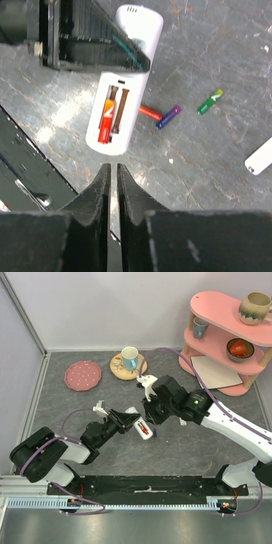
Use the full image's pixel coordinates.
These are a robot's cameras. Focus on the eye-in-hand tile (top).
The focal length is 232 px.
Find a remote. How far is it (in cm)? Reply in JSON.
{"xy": [132, 33], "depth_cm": 20.7}
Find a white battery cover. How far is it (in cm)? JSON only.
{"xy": [265, 155], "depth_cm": 32.6}
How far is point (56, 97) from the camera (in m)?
0.369
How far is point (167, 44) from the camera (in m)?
0.333
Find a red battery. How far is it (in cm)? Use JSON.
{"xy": [149, 111], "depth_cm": 34.0}
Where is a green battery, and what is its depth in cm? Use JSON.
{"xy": [210, 101], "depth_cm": 32.5}
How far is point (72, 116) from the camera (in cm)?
36.9
